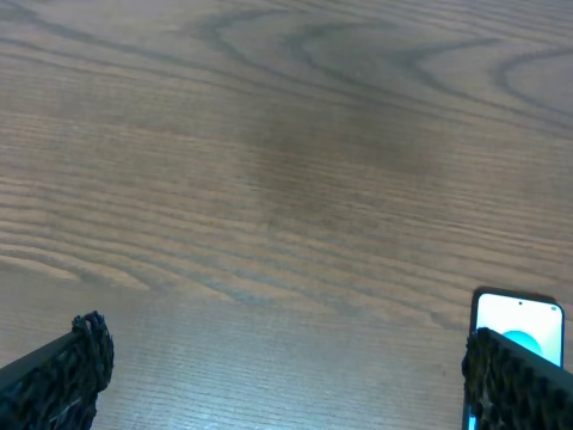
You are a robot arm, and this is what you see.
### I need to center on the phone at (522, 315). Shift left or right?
The answer is right.

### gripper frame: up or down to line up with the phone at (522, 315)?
It's down in the gripper's frame.

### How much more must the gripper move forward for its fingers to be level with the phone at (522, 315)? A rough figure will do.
Looks like 18cm.

